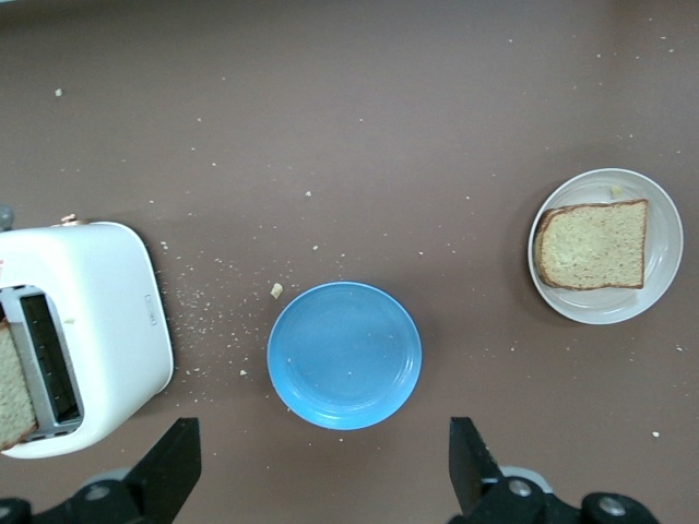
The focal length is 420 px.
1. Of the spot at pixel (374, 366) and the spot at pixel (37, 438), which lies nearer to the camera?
the spot at pixel (37, 438)
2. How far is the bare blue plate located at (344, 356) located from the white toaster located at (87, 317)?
11.7 inches
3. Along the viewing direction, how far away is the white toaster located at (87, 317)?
15.6 inches
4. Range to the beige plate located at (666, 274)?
21.1 inches
